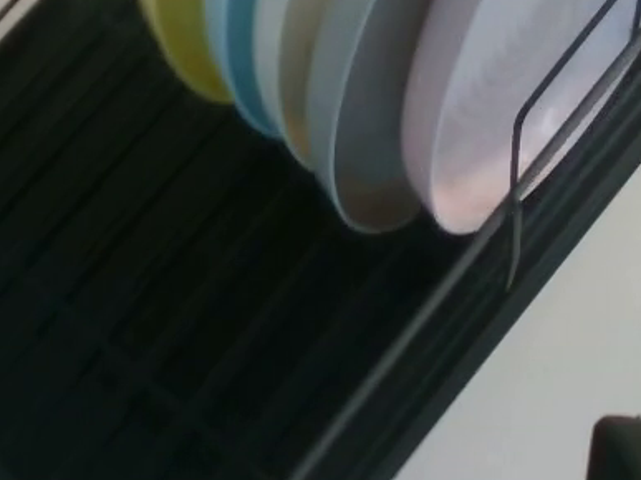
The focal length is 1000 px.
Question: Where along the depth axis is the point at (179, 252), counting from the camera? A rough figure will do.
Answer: Close to 18 inches.

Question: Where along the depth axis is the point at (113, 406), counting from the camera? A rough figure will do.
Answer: Close to 17 inches.

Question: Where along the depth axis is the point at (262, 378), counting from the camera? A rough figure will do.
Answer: Close to 17 inches.

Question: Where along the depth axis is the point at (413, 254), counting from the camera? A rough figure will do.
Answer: Close to 17 inches.

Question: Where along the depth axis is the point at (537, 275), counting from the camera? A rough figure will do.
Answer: Close to 17 inches.

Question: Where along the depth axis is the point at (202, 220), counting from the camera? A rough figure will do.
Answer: Close to 18 inches.

